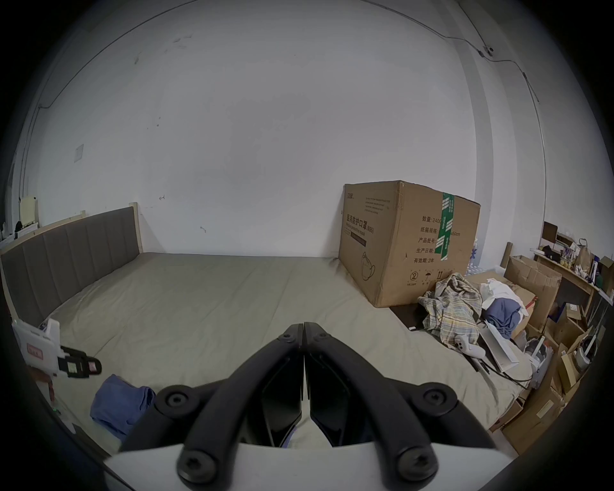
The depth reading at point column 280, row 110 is 92 centimetres.
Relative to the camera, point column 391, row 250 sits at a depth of 62 centimetres.
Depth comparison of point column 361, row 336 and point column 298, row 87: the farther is point column 298, row 87.
